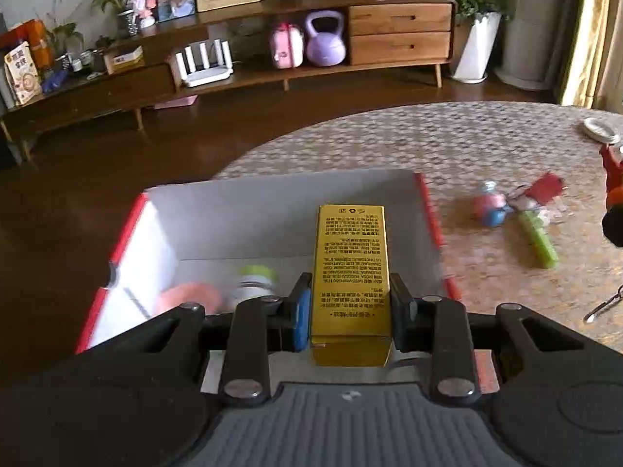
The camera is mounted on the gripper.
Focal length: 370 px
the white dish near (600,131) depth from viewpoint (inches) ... 22.5
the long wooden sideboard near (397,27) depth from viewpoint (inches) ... 60.7
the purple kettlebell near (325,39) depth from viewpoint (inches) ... 60.8
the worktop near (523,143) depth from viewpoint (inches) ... 21.8
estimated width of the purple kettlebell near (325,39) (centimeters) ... 14.4
